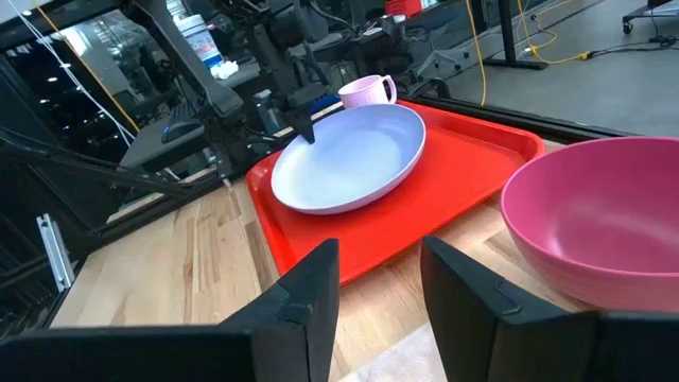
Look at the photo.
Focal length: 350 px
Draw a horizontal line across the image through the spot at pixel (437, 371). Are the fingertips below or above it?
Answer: above
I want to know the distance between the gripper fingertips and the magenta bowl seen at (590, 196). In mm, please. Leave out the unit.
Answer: 277
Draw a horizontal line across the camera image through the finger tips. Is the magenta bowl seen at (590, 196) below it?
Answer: no
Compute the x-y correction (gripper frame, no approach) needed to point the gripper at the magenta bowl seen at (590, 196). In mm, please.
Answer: 202 to the right and 53 down
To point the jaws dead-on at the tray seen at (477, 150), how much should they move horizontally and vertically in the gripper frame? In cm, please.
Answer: 17.7 to the right and 6.2 down
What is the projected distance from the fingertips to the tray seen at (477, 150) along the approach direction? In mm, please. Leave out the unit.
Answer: 386
